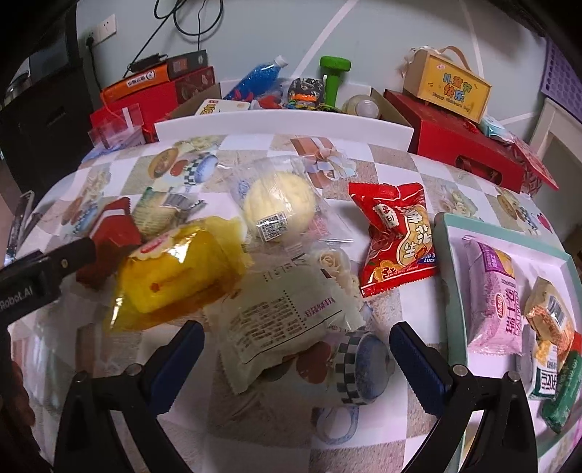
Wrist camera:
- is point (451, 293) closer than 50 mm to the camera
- no
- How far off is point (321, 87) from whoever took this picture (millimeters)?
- 403 mm
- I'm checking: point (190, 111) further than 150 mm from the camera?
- yes
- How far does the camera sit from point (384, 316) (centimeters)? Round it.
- 14 cm
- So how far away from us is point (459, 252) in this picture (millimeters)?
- 160 mm
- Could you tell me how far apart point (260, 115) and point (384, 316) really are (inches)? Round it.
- 11 in
